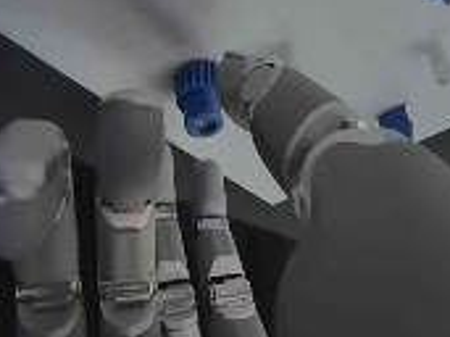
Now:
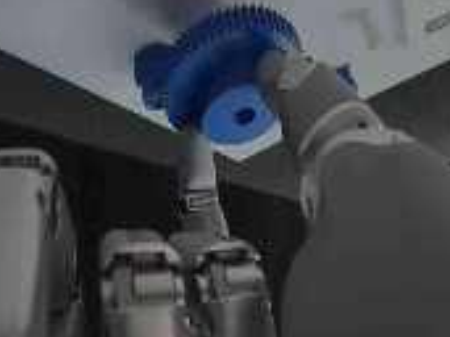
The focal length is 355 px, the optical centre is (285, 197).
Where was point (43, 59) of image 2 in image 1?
[69, 62]
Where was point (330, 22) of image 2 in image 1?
[391, 55]
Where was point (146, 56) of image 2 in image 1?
[191, 73]
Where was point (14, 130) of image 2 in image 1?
hidden
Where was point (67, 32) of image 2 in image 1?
[100, 32]
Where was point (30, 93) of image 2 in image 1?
[50, 104]
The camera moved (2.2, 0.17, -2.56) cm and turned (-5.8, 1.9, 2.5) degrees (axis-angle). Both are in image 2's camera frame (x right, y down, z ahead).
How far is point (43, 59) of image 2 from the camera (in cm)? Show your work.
Same point in image 1: (69, 62)
Lens distortion: too large to triangulate
Estimated depth ≈ 13.3 cm
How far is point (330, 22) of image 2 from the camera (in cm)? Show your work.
Same point in image 1: (391, 55)
Lens distortion: too large to triangulate
Estimated depth ≈ 18.2 cm
